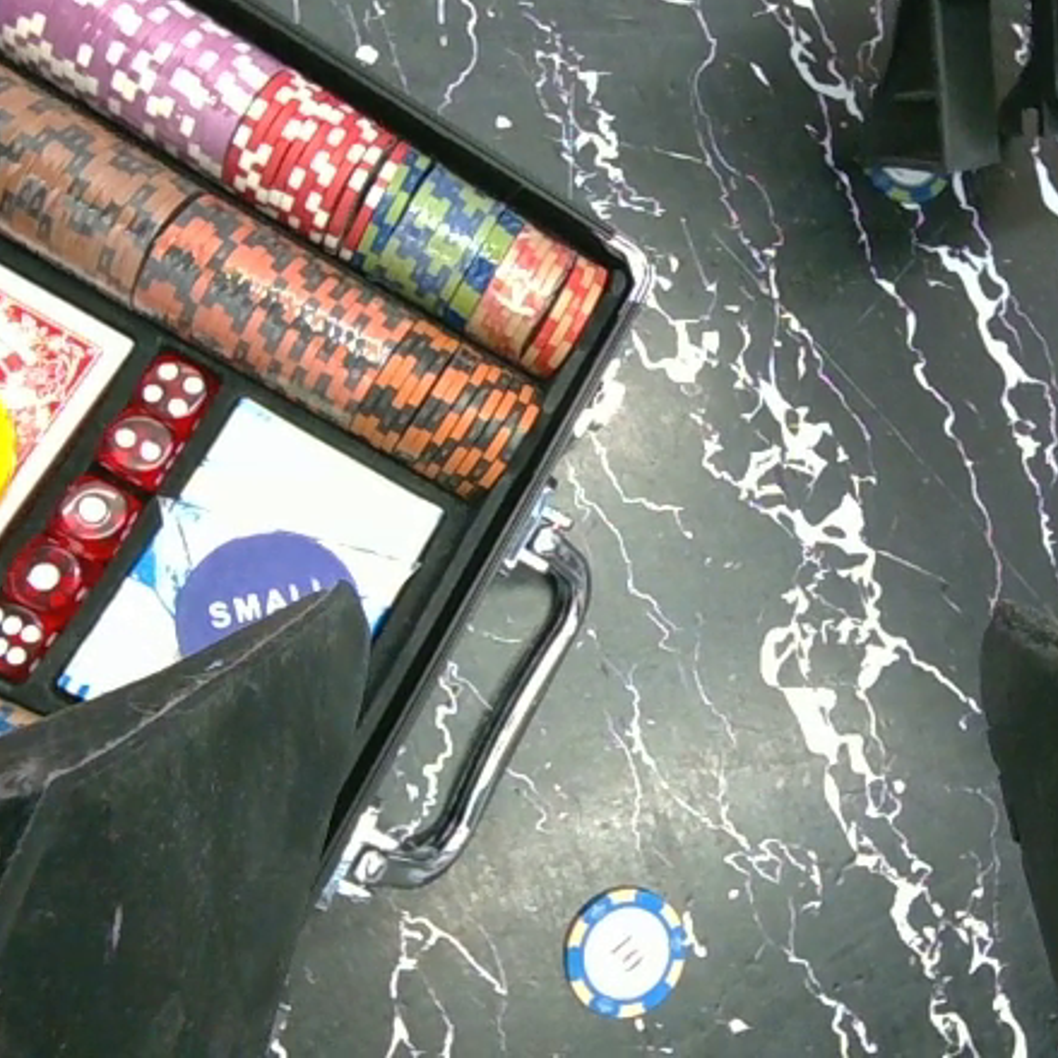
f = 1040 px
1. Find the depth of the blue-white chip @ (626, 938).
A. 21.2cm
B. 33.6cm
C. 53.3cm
B.
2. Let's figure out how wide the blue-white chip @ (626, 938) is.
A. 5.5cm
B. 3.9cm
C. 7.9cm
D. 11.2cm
B.
